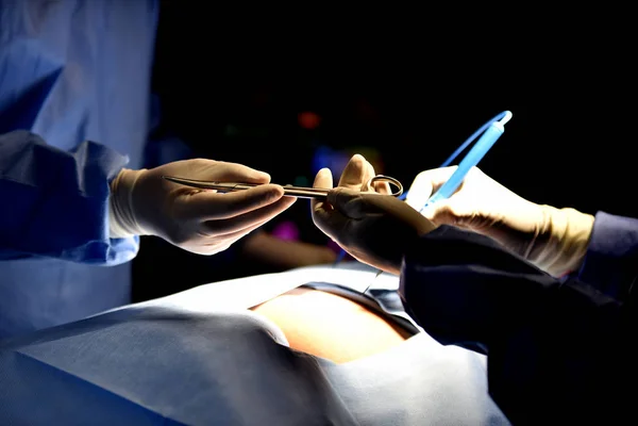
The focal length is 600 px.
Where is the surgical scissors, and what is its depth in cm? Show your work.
Position in the image: (286, 190)
Endpoints: (163, 177), (401, 190)
Size in pixels = sqrt((401 - 163)^2 + (190 - 177)^2) = 238 px
Actual size ≈ 20.0 cm
Distance from the camera = focal length * actual size / size in pixels = 600 * 20.0 / 238 = 50.4 cm
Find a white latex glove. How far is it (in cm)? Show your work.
Position in the image: (506, 219)
Endpoints: (413, 183), (585, 249)
Size in pixels = sqrt((585 - 413)^2 + (249 - 183)^2) = 184 px
Actual size ≈ 18.7 cm
Distance from the camera = focal length * actual size / size in pixels = 600 * 18.7 / 184 = 61.0 cm
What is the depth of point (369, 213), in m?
0.470
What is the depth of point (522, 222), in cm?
60.5
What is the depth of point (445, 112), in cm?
79.7
